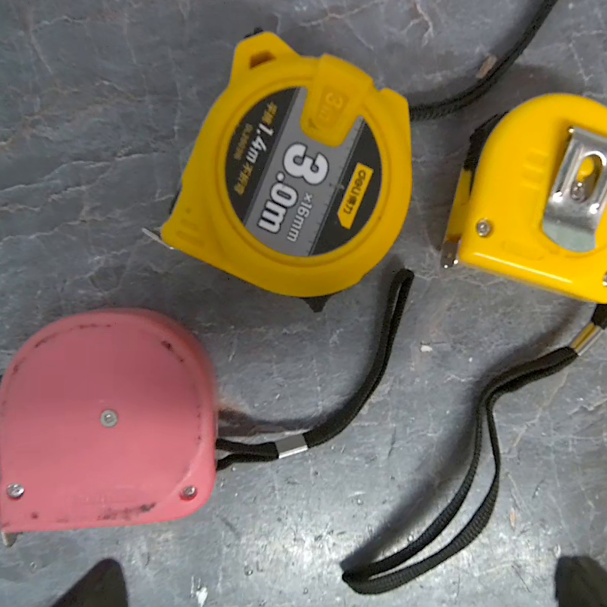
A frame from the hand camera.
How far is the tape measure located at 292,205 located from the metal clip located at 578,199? Estimated: 0.084 m.
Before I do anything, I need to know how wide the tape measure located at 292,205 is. 0.057 m, roughly.
